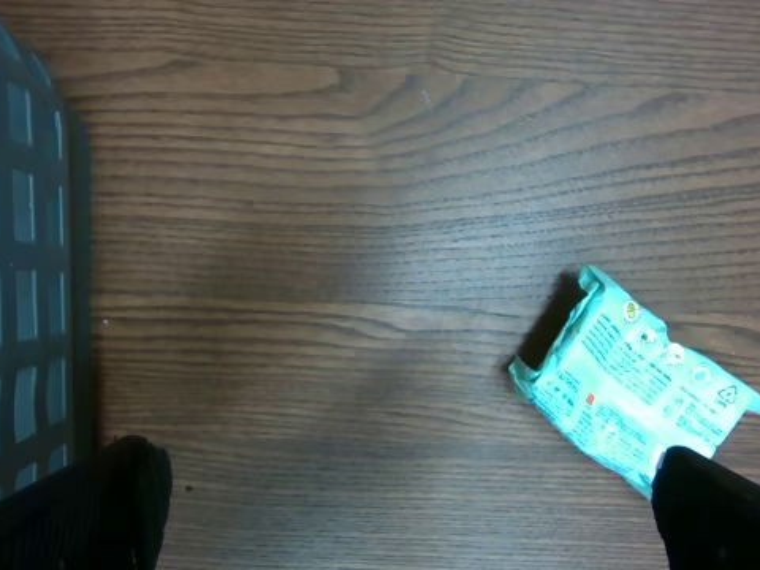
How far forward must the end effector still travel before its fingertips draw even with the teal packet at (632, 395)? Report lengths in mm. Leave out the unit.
131
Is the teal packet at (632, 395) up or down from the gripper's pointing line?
down
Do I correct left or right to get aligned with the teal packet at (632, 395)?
right
